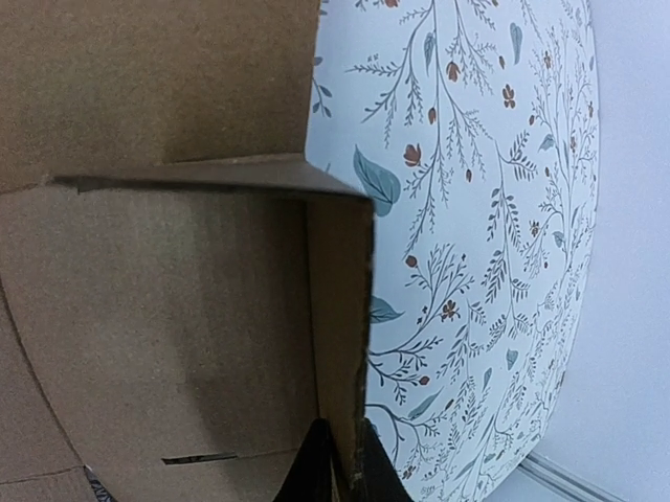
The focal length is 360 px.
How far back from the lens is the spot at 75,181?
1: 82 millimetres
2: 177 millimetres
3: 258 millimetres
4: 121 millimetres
1
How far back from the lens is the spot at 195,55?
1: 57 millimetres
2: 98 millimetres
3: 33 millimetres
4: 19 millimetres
2
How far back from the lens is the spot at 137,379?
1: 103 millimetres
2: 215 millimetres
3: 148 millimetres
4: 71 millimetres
1
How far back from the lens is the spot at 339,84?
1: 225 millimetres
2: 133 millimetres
2
